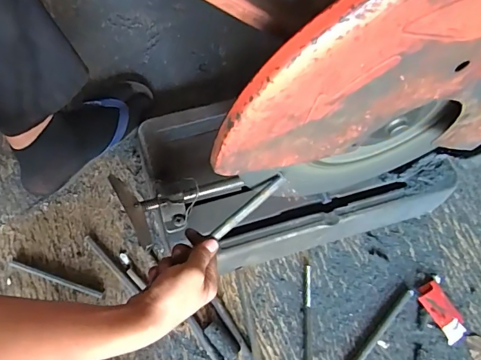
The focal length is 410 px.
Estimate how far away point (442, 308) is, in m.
0.589
